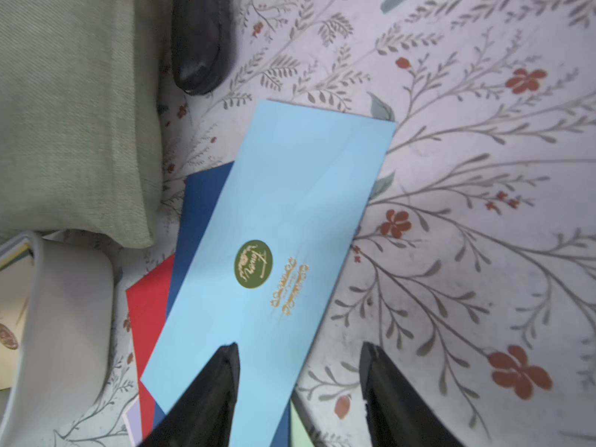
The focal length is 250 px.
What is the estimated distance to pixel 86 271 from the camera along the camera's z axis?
0.243 metres

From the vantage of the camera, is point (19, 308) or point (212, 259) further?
point (19, 308)

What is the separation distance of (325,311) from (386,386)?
0.072 meters

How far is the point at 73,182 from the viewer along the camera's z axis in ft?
0.546

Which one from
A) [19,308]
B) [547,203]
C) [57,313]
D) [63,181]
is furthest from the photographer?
[19,308]

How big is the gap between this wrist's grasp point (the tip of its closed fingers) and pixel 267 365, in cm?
7.3

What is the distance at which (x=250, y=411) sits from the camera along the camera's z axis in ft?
0.512

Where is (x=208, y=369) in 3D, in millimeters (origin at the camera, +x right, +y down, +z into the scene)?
(-29, 44, 81)

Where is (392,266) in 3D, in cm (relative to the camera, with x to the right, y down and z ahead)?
(5.1, 2.2, 13.6)

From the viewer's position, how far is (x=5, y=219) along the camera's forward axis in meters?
0.198

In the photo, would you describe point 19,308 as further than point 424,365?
Yes

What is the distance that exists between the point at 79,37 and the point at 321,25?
0.594ft

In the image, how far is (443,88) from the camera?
0.142 metres

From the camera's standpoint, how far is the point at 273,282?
0.551ft

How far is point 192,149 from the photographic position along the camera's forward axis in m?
0.242

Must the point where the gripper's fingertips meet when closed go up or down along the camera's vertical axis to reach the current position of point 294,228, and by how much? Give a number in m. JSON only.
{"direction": "up", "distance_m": 0.046}

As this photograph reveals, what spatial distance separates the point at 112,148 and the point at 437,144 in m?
0.215

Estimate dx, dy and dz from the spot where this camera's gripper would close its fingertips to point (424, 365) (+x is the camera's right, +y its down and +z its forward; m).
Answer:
(0.059, 0.014, 0.024)

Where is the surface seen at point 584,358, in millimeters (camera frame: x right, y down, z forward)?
(110, 48, 97)

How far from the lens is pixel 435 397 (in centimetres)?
11.5

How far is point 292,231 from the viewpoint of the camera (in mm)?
170

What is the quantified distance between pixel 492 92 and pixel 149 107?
0.822ft

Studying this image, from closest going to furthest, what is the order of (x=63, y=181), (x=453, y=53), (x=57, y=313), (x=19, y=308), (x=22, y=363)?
(x=453, y=53) → (x=63, y=181) → (x=22, y=363) → (x=57, y=313) → (x=19, y=308)

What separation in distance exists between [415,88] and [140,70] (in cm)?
21.6

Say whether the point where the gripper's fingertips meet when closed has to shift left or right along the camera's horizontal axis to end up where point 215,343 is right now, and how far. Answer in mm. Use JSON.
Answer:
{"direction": "left", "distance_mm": 59}

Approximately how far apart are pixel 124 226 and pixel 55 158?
6.0 centimetres

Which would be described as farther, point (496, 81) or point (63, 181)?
point (63, 181)
